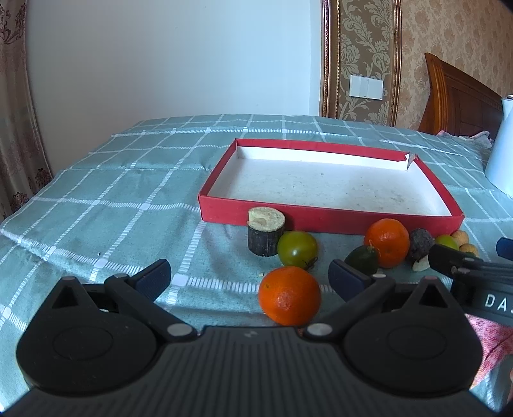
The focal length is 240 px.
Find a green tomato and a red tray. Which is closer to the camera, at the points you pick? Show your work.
Green tomato: at (297, 249), depth ≈ 18.4 cm
Red tray: at (321, 218), depth ≈ 22.2 cm
Depths: 18.4 < 22.2
Closer: green tomato
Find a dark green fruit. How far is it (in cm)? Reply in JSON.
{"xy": [362, 260], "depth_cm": 16.5}
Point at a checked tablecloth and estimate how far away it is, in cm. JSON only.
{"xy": [122, 205], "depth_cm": 28.3}
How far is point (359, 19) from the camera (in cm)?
64.1
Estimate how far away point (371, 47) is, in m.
0.71
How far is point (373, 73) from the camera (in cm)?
77.0
